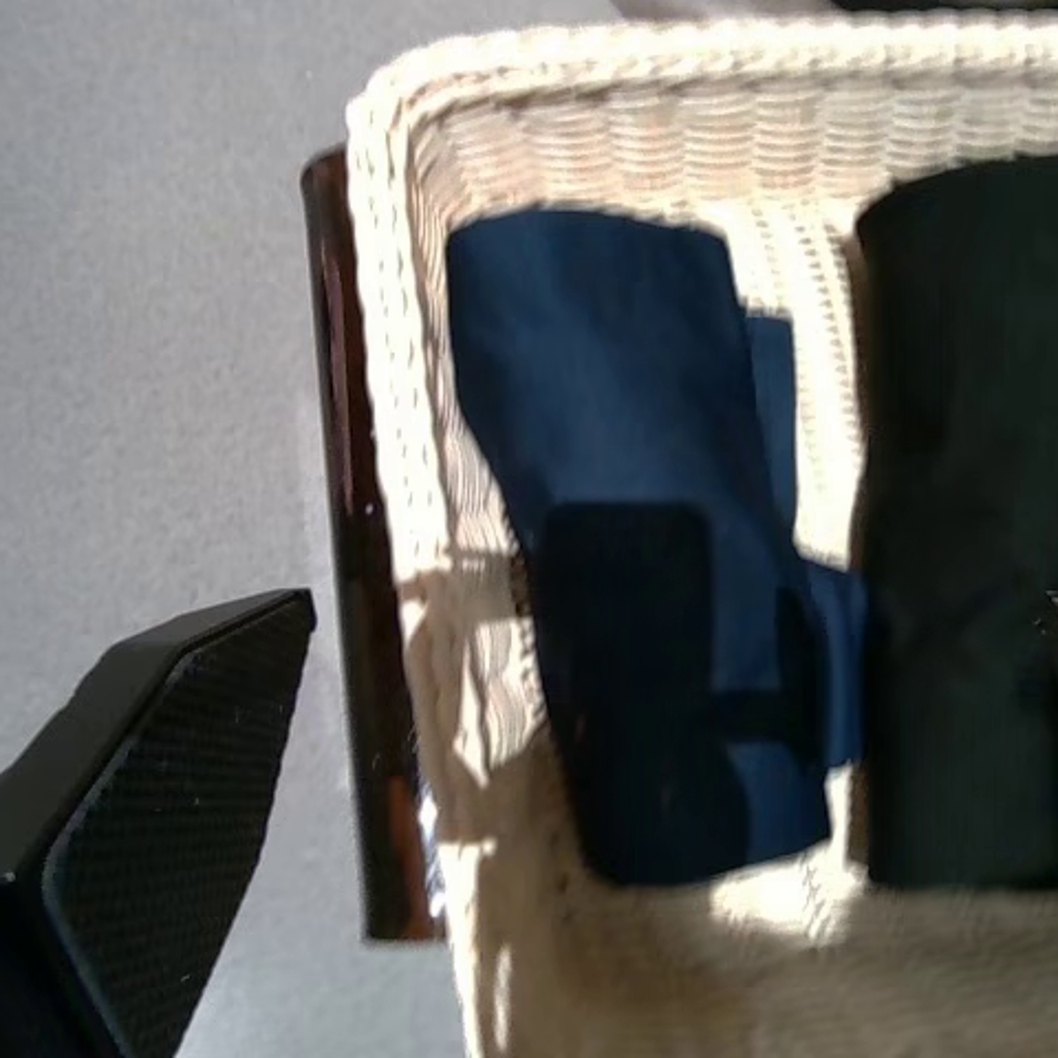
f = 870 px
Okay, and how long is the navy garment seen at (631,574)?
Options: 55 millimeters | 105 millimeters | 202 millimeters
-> 202 millimeters
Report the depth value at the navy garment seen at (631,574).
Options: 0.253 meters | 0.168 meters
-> 0.253 meters
